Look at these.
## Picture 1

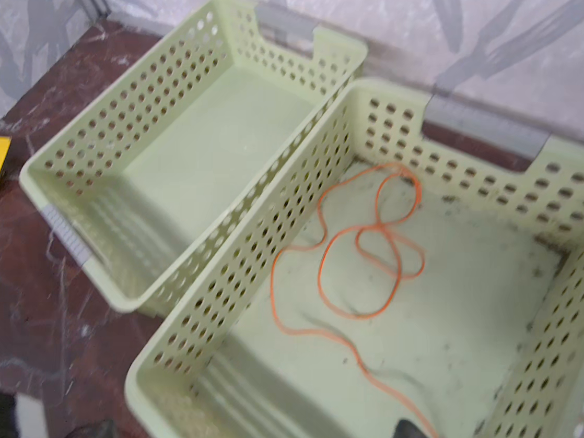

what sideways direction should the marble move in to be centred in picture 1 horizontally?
right
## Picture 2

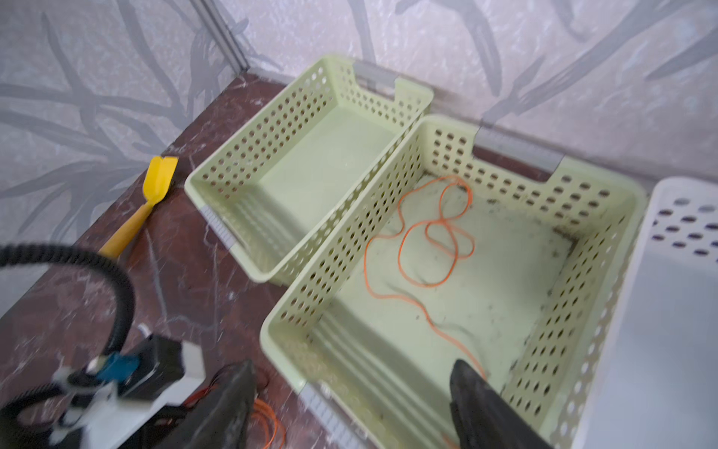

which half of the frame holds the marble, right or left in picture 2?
left
